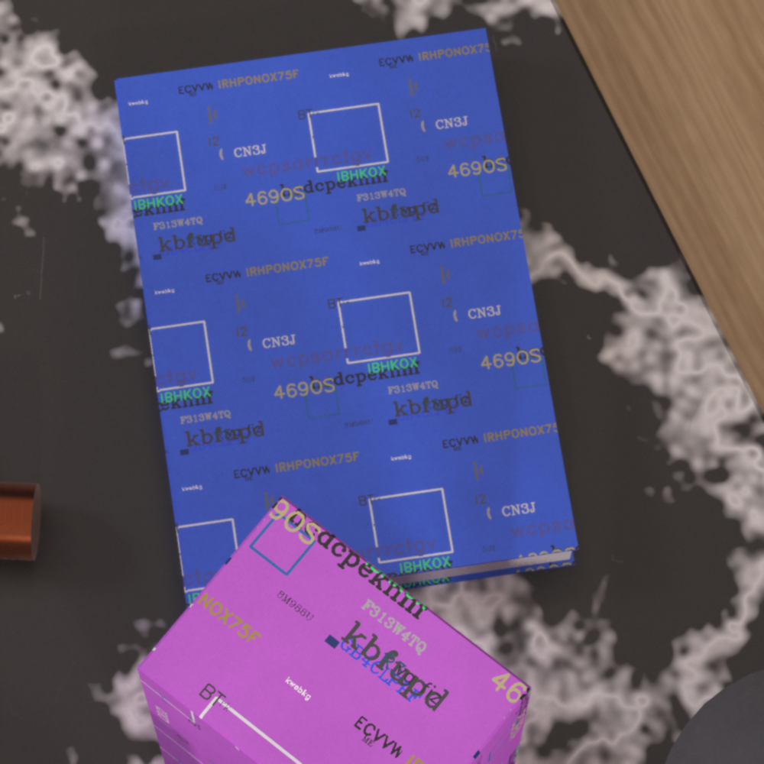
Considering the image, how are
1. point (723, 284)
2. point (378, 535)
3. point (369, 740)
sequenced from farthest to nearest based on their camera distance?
point (723, 284) > point (378, 535) > point (369, 740)

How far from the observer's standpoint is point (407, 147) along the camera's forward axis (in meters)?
1.136

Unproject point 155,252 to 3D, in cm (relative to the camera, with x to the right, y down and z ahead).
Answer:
(-7.9, -4.5, 112.2)

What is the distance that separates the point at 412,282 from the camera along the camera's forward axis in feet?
3.672

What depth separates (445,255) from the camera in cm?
112.3

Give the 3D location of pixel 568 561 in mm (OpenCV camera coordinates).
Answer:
(65, 62, 1108)

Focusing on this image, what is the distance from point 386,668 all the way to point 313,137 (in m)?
0.280

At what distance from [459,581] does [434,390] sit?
67 millimetres

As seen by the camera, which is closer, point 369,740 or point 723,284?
point 369,740

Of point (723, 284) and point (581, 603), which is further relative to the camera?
point (723, 284)

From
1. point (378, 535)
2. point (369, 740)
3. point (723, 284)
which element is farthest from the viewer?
point (723, 284)

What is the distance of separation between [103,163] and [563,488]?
0.208 meters

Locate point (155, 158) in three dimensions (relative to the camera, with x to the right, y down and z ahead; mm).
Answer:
(-80, -79, 1134)

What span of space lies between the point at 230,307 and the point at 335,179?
0.199ft

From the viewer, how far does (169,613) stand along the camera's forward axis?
43.39 inches

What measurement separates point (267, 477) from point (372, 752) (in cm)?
20.6

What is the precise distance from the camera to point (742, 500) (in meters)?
1.116

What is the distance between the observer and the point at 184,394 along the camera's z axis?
1106 millimetres

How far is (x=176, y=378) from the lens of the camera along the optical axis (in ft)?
3.634

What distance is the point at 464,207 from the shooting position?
1128 mm

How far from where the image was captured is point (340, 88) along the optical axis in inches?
44.99
